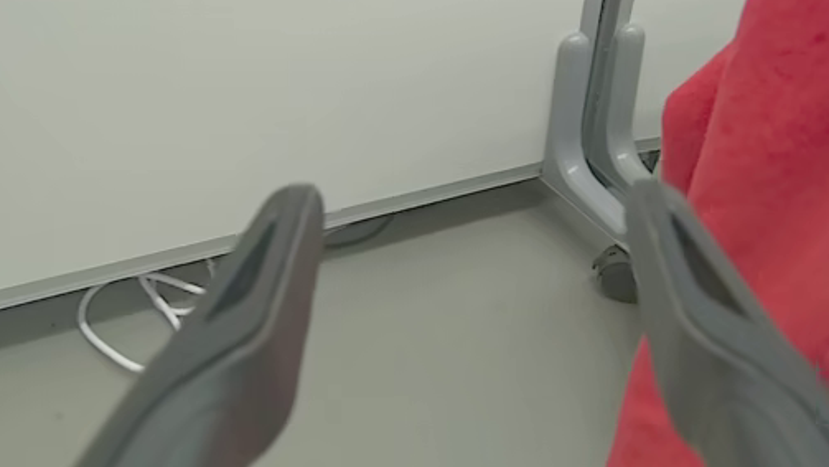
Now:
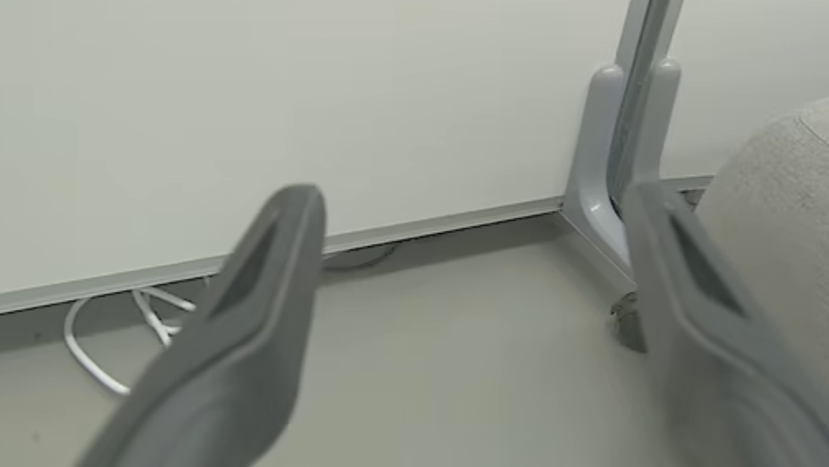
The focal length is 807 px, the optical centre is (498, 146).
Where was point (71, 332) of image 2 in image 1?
[85, 319]
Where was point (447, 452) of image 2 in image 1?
[443, 404]
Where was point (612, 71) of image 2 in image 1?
[578, 40]
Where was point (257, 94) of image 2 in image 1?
[240, 83]
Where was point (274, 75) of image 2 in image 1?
[254, 63]
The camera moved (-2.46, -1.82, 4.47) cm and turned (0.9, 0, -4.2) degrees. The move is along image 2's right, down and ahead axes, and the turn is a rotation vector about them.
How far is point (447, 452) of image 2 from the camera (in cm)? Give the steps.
Match in image 1: (443, 404)
Lens distortion: small
Corrected for the turn = (443, 404) rotated by (-0.9, 0, 4.2) degrees = (423, 413)
Shift in y = 413 - 452 = -39 px
Pixels from centre = 413 - 146 = 267 px
Depth = (focal length × move down - pixels from centre × move ahead) / shift = (807 × (-1.82) - 267 × 4.47) / (-39) = (-1468.74 - 1193.49) / (-39) = -2662.23 / (-39) = 68.3 cm
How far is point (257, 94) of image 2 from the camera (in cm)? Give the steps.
Match in image 1: (240, 83)
Lens distortion: small
Corrected for the turn = (240, 83) rotated by (-0.9, 0, 4.2) degrees = (245, 77)
Shift in y = 77 - 94 = -17 px
Pixels from centre = 77 - 146 = -69 px
Depth = (focal length × move down - pixels from centre × move ahead) / shift = (807 × (-1.82) - (-69) × 4.47) / (-17) = (-1468.74 - (-308.43)) / (-17) = -1160.31 / (-17) = 68.3 cm
